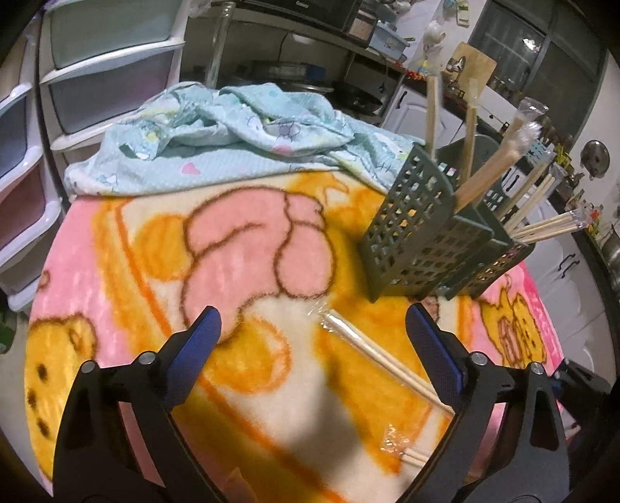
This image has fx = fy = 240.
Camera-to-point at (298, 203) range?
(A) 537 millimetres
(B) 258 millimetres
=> B
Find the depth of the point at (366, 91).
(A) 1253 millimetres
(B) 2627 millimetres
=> A
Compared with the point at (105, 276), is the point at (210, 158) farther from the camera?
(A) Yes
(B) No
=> A
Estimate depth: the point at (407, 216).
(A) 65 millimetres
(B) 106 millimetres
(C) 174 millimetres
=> C
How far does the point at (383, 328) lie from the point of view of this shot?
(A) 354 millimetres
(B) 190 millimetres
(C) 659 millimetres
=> B
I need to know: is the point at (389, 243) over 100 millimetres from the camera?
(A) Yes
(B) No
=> A
